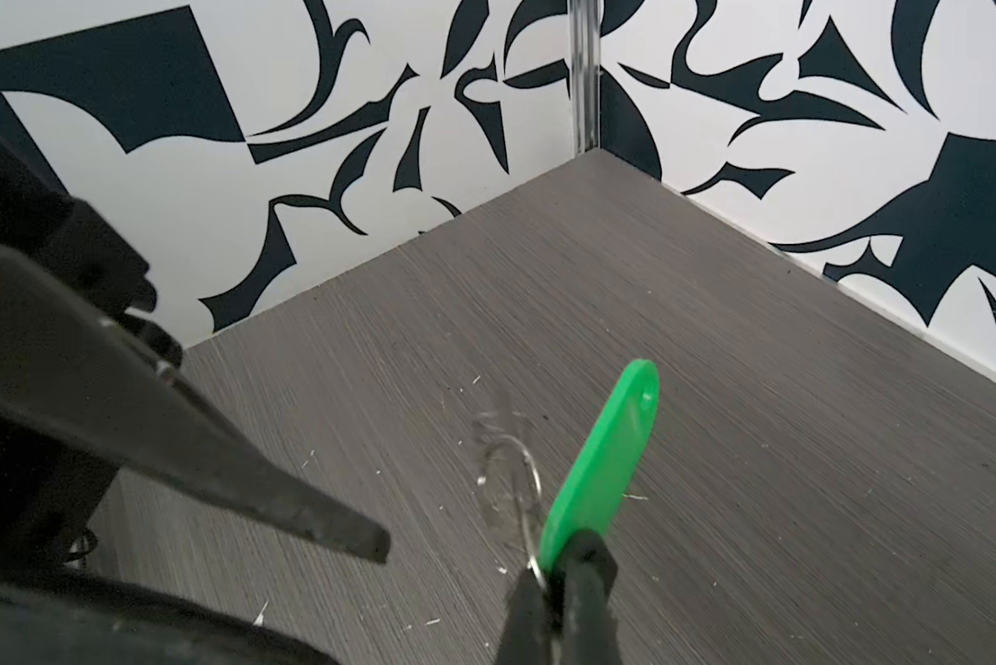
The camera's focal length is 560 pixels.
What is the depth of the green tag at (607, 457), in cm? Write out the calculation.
Actual size ≈ 3.7 cm
Opposite edges: (573, 532), (652, 362)
Apparent size = √((652 - 573)² + (532 - 362)²) = 187 px
Depth = focal length · actual size / apparent size = 560 · 3.7 / 187 = 11.1 cm
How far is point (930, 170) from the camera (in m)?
0.532
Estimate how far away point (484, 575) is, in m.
0.422
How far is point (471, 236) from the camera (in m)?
0.728
